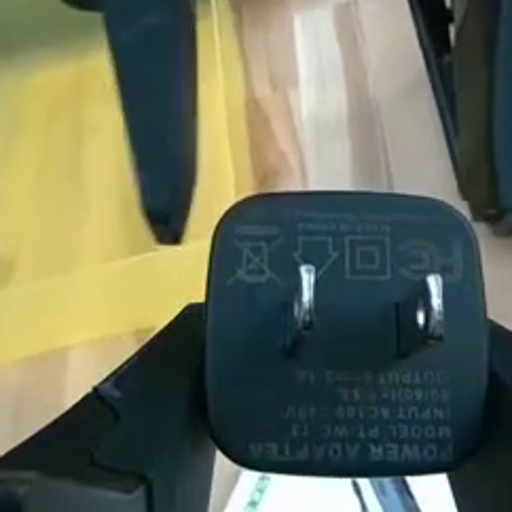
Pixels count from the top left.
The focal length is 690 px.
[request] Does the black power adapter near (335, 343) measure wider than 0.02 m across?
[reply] yes
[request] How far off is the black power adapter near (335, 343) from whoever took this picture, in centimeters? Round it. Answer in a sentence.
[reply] The black power adapter near (335, 343) has a depth from the camera of 8 cm.
